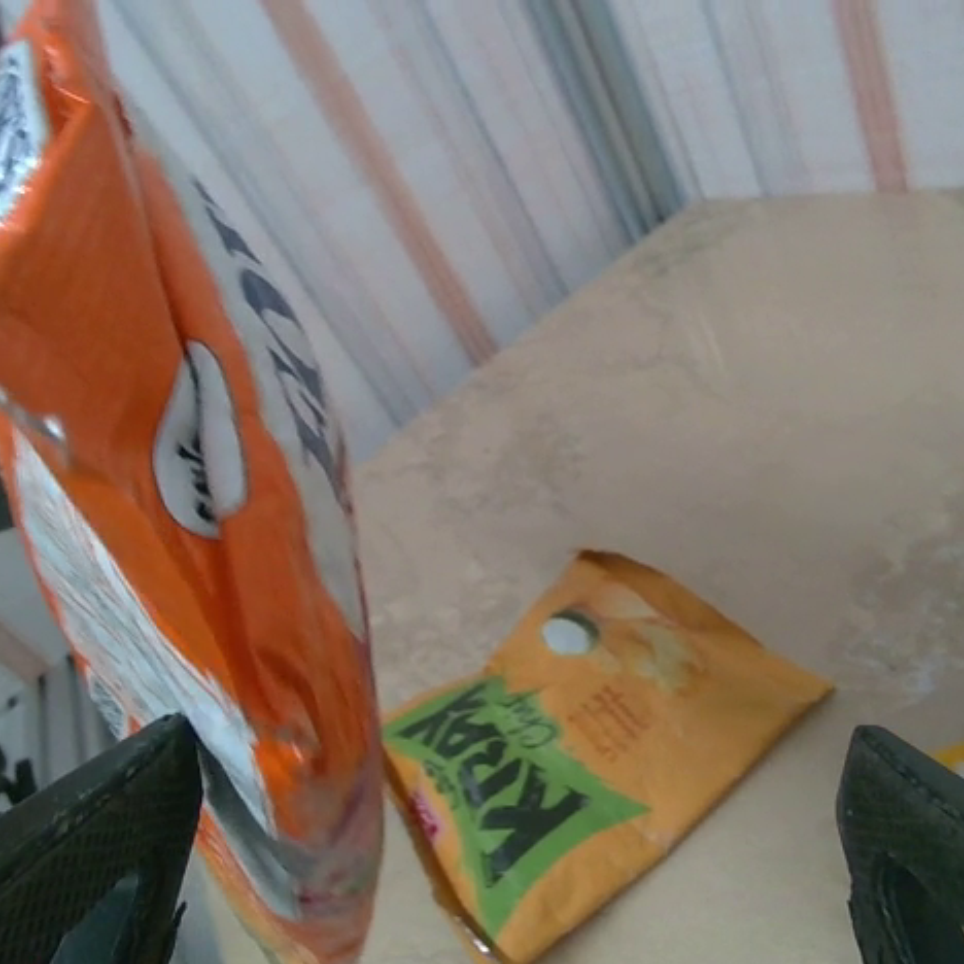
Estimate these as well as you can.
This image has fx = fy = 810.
(1) If the yellow foil packet @ x=548, y=773 tows the printed orange packet @ x=132, y=349 behind it, which way is the pair heading in the image, left or right?
Solution: Right.
(2) Seen by the camera, which item is not farther left, the yellow foil packet @ x=548, y=773 or the printed orange packet @ x=132, y=349?
Solution: The yellow foil packet.
